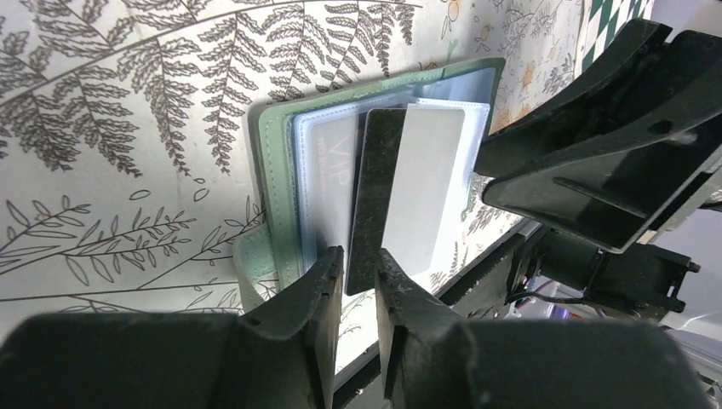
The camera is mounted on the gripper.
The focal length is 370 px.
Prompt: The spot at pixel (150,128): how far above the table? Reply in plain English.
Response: It's 0.0 cm up.

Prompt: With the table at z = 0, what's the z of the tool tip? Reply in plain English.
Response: The tips are 1.8 cm up.

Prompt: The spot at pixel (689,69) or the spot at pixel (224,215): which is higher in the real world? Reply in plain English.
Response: It's the spot at pixel (689,69).

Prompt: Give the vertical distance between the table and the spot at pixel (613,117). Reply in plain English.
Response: It's 7.0 cm up.

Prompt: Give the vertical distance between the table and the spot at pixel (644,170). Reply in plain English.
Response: Its height is 9.3 cm.

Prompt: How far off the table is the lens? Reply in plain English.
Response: The camera is at 10.2 cm.

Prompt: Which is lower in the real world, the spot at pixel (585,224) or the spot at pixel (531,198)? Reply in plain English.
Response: The spot at pixel (531,198) is lower.

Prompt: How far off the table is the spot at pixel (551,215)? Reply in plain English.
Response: Its height is 6.4 cm.

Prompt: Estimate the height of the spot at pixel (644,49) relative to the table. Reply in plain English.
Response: Its height is 7.3 cm.

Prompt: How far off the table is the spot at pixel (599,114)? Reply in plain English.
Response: It's 6.4 cm up.

